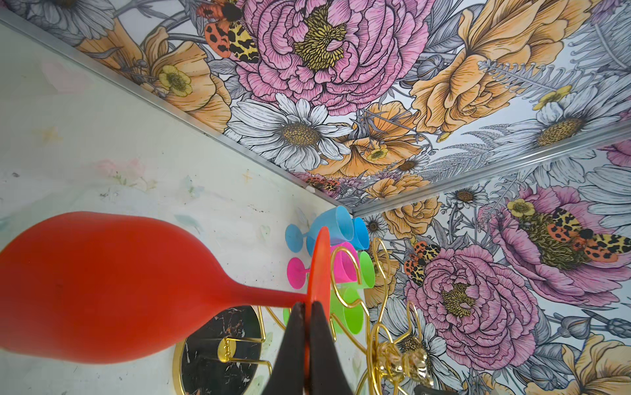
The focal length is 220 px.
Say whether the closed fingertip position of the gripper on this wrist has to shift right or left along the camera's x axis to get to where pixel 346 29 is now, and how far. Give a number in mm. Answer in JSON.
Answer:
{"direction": "right", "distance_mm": 66}

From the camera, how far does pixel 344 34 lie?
38.0 centimetres

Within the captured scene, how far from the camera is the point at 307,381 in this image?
0.062 m

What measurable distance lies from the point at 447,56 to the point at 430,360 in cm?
85.0

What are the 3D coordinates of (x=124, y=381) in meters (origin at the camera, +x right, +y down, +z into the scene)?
(-0.233, 0.229, 0.284)

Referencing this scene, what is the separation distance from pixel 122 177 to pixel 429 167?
0.832 meters

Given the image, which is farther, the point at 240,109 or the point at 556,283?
the point at 556,283

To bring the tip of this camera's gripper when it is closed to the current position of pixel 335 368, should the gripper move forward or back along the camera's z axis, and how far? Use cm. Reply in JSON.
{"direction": "back", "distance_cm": 3.1}

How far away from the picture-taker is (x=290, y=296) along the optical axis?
10.4 cm

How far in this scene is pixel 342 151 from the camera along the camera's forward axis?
0.660 m

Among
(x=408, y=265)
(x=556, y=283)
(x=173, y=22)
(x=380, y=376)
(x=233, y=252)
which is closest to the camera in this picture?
(x=380, y=376)

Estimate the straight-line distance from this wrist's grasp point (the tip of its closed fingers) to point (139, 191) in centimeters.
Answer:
38.5

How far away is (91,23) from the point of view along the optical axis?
1.117 feet

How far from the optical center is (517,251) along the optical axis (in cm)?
68.9

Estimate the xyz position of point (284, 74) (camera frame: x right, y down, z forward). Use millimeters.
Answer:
(-45, -211, 434)

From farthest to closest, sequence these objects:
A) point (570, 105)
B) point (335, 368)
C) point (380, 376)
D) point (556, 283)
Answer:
point (556, 283)
point (570, 105)
point (380, 376)
point (335, 368)

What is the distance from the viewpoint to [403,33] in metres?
0.386

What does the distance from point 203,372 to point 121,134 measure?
37.7 centimetres

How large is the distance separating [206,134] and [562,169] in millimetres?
1027

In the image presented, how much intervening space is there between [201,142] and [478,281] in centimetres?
90.9

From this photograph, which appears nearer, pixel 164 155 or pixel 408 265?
pixel 164 155

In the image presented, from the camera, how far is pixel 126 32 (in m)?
0.354

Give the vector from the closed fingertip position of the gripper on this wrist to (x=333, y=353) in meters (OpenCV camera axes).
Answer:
(0.009, -0.004, -0.026)

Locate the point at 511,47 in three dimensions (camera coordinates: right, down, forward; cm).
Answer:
(38.8, -25.3, 42.1)

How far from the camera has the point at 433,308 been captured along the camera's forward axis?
0.777 m

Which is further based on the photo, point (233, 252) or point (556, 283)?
point (556, 283)

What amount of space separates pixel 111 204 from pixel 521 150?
3.483 ft
